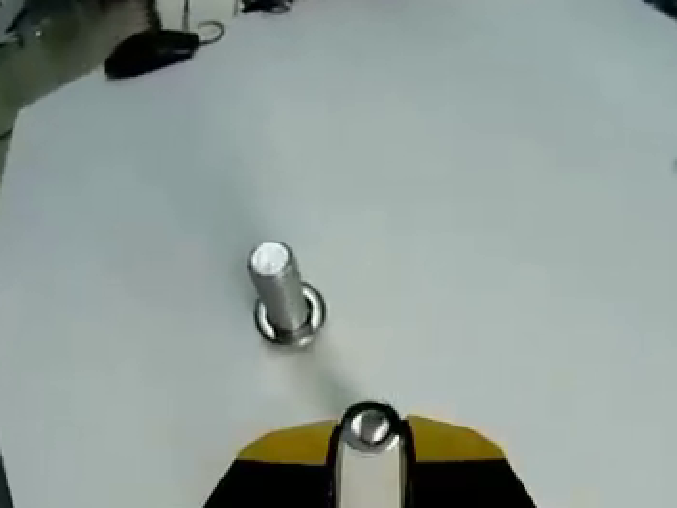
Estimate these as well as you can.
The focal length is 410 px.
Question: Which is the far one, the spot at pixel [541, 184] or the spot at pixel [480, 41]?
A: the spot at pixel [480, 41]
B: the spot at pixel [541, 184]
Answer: A

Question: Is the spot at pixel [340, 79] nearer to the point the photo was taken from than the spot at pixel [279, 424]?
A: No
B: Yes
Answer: A

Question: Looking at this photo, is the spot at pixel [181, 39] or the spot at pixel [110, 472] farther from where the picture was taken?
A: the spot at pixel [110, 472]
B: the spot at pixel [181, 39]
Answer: B

